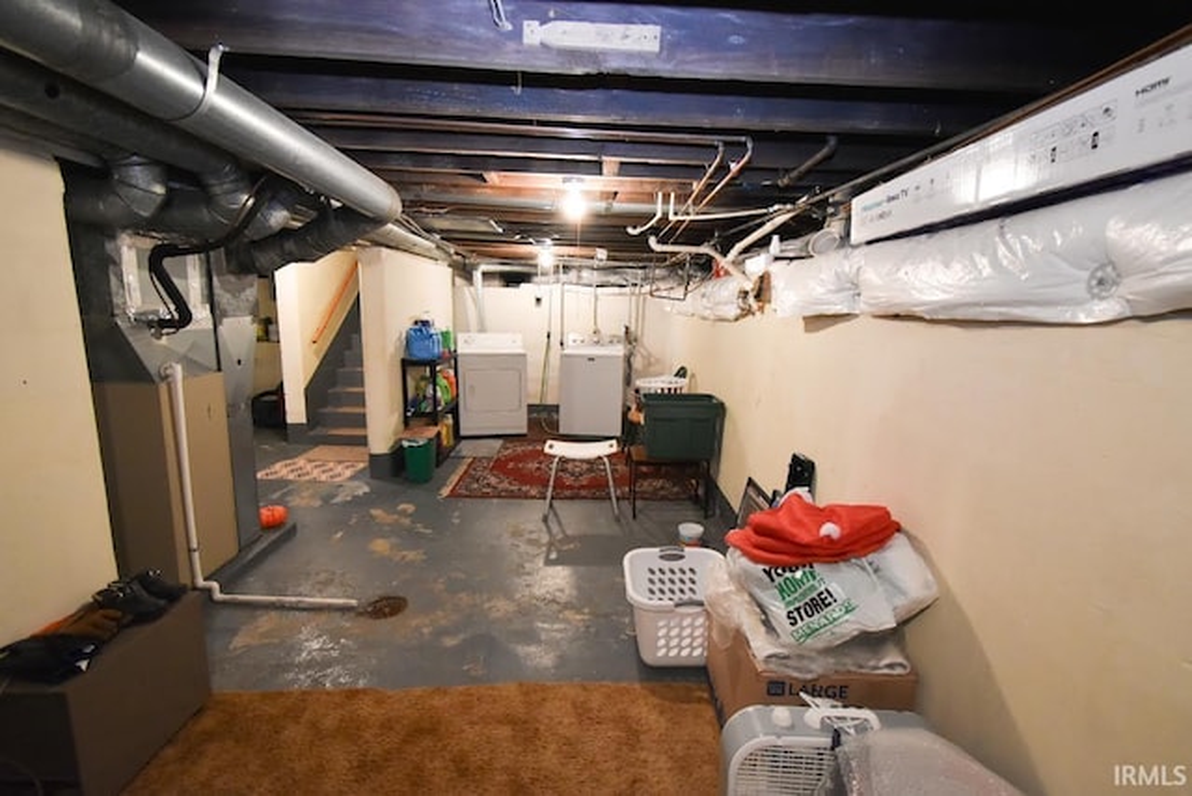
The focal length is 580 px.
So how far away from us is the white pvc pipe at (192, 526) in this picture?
About 2.68 metres from the camera.
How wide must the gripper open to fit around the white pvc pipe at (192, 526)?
Maybe 0.05 metres.
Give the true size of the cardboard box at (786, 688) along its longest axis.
It's 0.64 metres long.
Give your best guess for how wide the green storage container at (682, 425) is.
I'd put it at 0.51 metres.
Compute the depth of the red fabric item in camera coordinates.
The red fabric item sits about 1.79 metres away.
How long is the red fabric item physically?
It measures roughly 0.55 metres.
